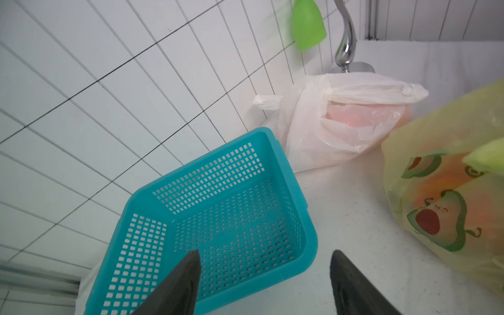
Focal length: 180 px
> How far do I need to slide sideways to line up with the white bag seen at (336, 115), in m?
right 0.144 m
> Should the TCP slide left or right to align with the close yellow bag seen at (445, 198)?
right
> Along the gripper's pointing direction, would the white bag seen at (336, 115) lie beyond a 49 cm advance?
no
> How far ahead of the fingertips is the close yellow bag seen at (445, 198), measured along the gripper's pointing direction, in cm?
9.3 cm
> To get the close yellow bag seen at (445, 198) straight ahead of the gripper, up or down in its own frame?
down
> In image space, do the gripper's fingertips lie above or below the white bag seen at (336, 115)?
below
